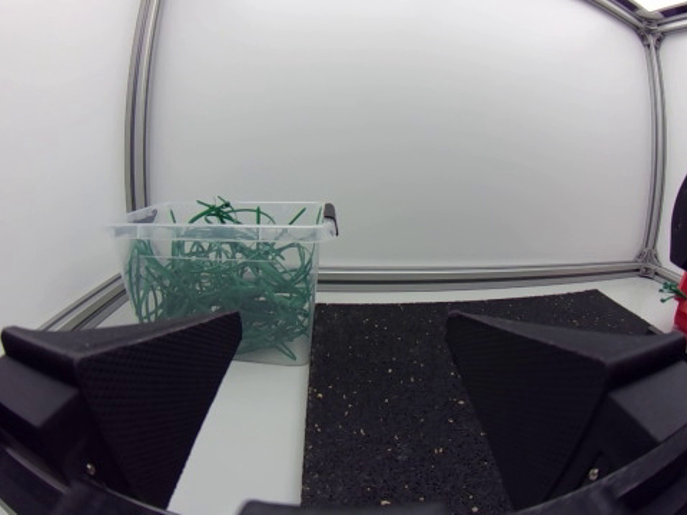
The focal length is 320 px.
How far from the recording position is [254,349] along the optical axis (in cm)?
36.9

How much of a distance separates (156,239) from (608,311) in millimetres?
728

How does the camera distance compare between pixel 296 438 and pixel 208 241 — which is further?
pixel 208 241

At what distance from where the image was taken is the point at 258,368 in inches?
14.47

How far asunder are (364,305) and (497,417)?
44.9 centimetres

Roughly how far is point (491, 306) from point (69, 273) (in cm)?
69.6

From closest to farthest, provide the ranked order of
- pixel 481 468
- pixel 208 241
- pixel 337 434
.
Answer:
1. pixel 481 468
2. pixel 337 434
3. pixel 208 241

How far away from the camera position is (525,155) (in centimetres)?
59.6

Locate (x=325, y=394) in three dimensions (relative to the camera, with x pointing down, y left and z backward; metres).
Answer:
(0.141, 0.018, -0.313)

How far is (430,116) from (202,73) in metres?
0.457

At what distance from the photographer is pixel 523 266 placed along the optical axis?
65.0cm

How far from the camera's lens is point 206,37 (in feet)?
1.625

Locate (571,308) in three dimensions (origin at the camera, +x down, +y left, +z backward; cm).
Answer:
(10.2, -42.1, -48.9)

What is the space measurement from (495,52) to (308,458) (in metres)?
0.748

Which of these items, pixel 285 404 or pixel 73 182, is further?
pixel 73 182

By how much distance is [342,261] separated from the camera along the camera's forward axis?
25.41 inches

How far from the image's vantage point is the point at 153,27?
0.447 meters

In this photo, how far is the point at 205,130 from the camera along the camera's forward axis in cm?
55.6

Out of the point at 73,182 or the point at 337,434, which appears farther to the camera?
the point at 73,182

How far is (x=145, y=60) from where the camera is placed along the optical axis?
457 millimetres

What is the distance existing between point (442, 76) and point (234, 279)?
20.95 inches

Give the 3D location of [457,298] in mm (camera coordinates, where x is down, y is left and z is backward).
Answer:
(79, -214, -584)

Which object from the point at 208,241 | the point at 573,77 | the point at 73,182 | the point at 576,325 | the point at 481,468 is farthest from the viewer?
the point at 573,77
